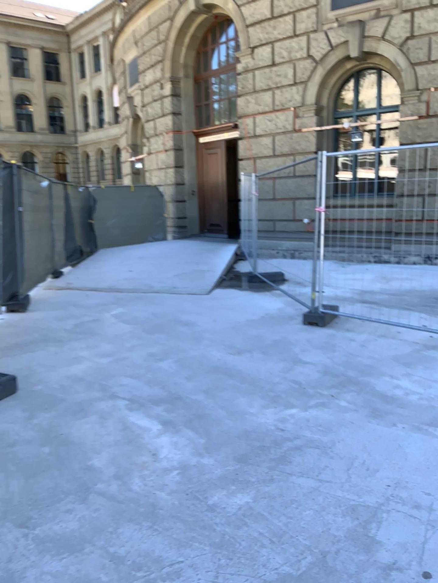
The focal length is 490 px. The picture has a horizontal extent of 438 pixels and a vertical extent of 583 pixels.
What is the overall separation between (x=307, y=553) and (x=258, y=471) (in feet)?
2.08

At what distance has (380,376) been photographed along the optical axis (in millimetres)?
4012

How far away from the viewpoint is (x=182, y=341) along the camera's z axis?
4996mm

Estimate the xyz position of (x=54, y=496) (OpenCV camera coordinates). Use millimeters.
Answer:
(-806, 1010, 2381)

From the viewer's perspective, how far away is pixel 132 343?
4.93 m

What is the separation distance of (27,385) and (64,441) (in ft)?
3.63

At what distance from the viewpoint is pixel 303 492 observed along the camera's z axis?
2398mm

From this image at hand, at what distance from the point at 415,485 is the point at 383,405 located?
1.01 metres

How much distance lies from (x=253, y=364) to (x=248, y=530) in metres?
2.25

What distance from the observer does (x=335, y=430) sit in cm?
305

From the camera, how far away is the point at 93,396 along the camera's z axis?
3625 millimetres

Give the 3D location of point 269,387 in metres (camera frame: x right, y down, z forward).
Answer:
(0.38, 0.76, 3.80)

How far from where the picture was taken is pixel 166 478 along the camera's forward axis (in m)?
2.53

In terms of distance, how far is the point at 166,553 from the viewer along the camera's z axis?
6.52 ft

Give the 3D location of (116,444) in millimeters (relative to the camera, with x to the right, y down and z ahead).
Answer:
(-614, 917, 2895)

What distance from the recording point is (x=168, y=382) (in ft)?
12.8

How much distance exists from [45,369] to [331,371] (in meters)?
2.45

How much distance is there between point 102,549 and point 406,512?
4.45ft
